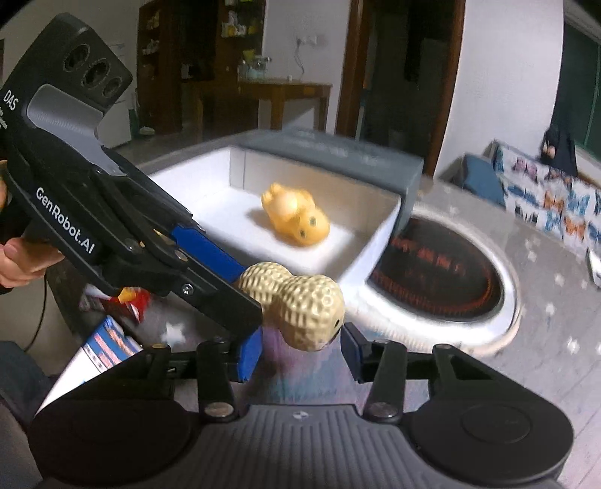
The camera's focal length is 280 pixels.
The extra depth of pixel (390, 78) over pixel (353, 115) is 0.91 meters.
From where the picture was taken, pixel (213, 81) is about 1.59 meters away.
Pixel (346, 331) is at a depth of 0.13 meters.
As far as I can tell, pixel (166, 117) is 3.11 meters from the camera.
